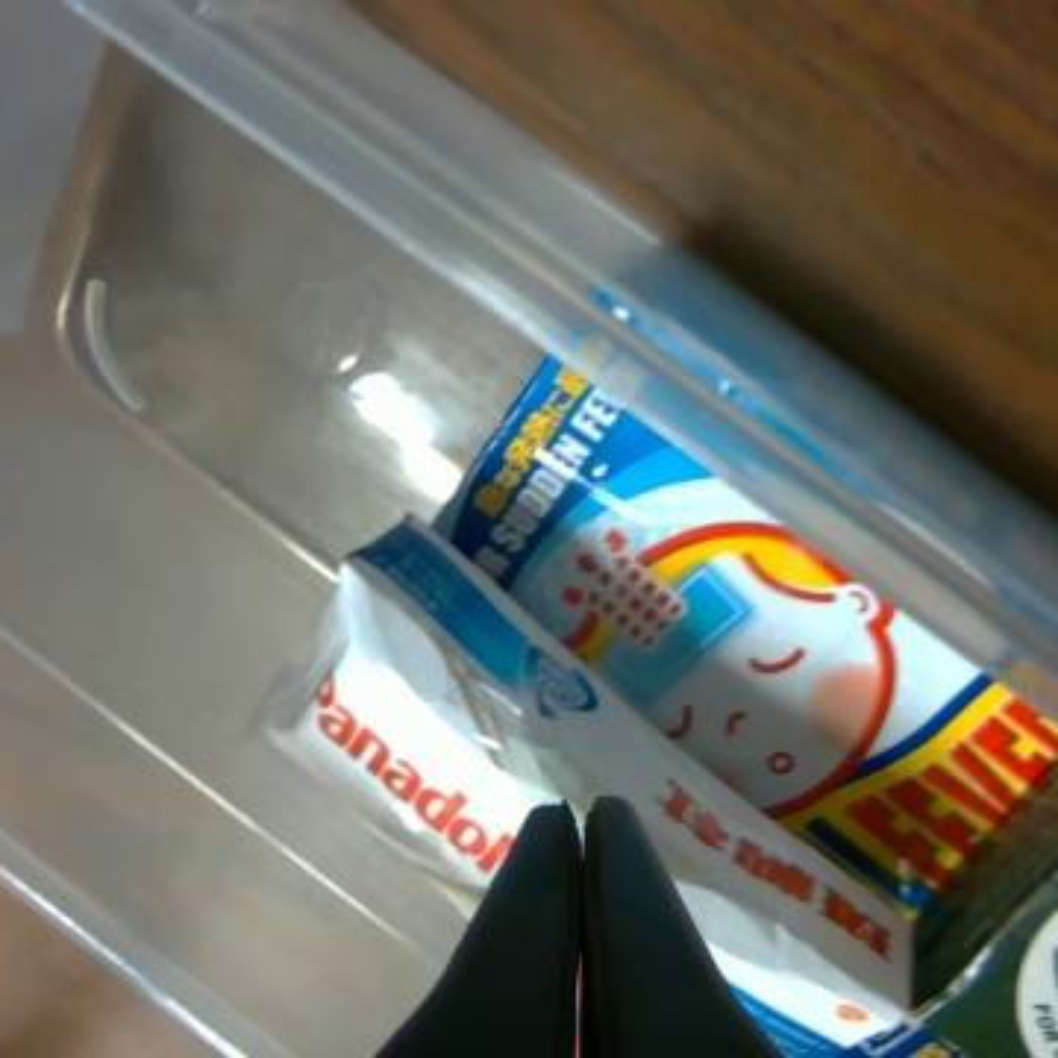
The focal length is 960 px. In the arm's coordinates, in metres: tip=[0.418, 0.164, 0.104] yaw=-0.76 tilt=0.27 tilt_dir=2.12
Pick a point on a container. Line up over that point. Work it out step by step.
Container: pixel (160, 327)
Spot straight below the gripper: (704, 559)
Error right in the picture ≈ -0.136 m
Error up in the picture ≈ 0.031 m
Picture right, in the arm's axes = (cos(yaw), sin(yaw)) = (cos(-0.76), sin(-0.76)) = (0.725, -0.689)
Picture up, in the arm's axes = (-sin(yaw), cos(yaw)) = (0.689, 0.725)
Move = error right · picture right + error up · picture up = -0.136 · (0.725, -0.689) + 0.031 · (0.689, 0.725) = (-0.077, 0.116) m
Goal = tip + move = (0.418, 0.164) + (-0.077, 0.116) = (0.341, 0.280) m
Distance to move = √((-0.077)² + 0.116²) = 0.139 m
Lined up to begin with (within 0.02 m)? 0.139 ≥ 0.02, so no
